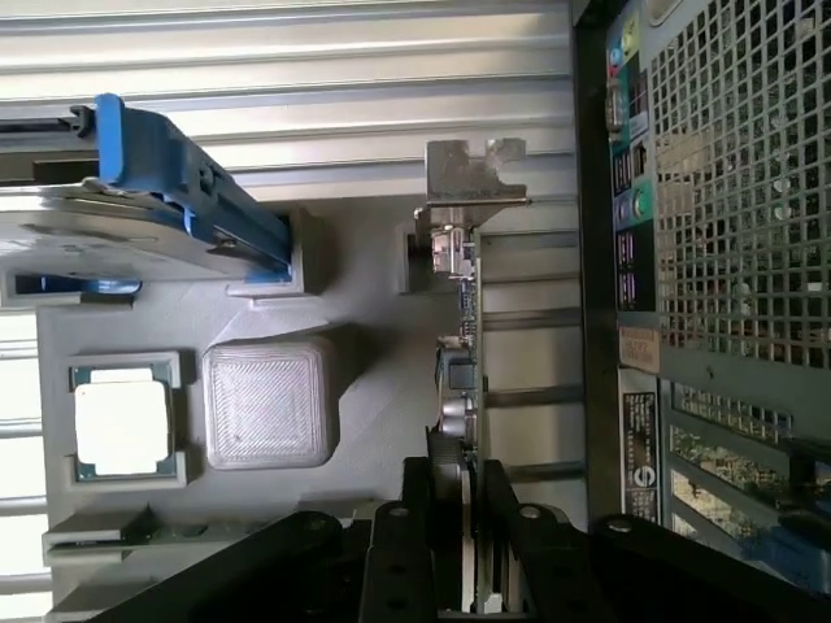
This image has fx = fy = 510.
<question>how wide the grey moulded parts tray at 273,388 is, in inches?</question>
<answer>From the image, the width of the grey moulded parts tray at 273,388 is estimated at 1.2 in.</answer>
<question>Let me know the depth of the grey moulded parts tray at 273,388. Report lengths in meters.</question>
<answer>From the lens, the grey moulded parts tray at 273,388 is about 0.114 m away.</answer>
